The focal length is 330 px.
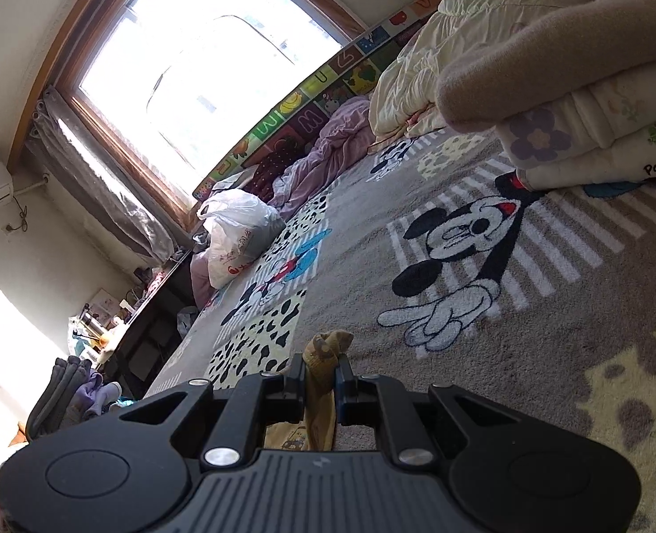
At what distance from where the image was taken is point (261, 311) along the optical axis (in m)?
0.649

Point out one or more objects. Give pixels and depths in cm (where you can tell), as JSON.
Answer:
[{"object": "pinched yellow cloth", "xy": [323, 364]}, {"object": "white plastic bag", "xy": [234, 231], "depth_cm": 109.7}]

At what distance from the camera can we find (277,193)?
1.325 m

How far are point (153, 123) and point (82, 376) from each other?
5.402 ft

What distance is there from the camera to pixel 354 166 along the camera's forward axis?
3.698 feet

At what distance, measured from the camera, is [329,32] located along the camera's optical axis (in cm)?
139.7

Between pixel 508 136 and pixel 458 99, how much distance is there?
0.056 meters

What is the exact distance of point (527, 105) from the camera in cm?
20.4

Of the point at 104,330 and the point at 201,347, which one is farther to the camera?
the point at 104,330

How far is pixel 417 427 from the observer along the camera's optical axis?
0.212ft

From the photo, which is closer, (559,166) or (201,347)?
(559,166)

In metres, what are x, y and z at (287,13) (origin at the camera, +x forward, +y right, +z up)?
(1.358, -0.202, 1.339)

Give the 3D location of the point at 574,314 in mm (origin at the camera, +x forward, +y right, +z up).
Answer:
(176, 167, -29)

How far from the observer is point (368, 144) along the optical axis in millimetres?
1138

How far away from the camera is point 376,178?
31.31 inches

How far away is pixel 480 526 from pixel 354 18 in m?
1.745

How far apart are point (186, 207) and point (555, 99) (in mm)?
1993
